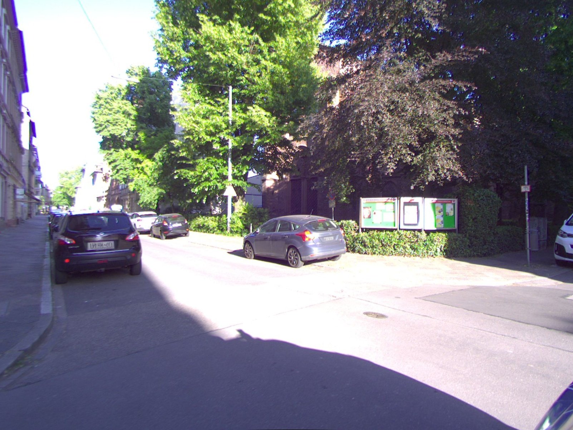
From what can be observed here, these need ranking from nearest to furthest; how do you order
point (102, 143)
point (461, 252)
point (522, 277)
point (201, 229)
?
1. point (522, 277)
2. point (461, 252)
3. point (201, 229)
4. point (102, 143)

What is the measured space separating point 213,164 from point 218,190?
1.82 metres

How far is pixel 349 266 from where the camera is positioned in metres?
9.94

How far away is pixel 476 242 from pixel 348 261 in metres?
4.83

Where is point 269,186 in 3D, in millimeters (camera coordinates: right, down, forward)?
(-1953, -3120, 39753)

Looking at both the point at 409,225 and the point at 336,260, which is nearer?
the point at 336,260

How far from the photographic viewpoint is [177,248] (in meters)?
15.9

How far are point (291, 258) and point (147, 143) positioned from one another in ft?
97.4

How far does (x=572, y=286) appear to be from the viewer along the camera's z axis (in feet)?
25.0

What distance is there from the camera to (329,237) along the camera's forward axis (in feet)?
34.4

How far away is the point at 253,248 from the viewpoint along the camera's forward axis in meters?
12.4

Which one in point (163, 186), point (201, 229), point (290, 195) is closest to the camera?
point (201, 229)

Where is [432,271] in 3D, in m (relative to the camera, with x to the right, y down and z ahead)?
(3.88, 1.45, 9.36)

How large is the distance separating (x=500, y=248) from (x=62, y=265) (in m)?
13.7

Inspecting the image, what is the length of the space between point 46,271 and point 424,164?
11.4m

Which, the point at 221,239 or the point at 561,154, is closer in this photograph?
the point at 561,154

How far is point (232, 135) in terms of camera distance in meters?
21.3

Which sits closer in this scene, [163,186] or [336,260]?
[336,260]

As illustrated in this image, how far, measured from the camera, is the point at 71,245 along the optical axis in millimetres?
7652

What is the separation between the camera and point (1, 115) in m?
23.2

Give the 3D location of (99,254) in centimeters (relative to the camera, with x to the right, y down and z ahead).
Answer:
(-406, 83, 778)

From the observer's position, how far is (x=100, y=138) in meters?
39.6

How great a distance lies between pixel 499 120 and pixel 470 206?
337 cm
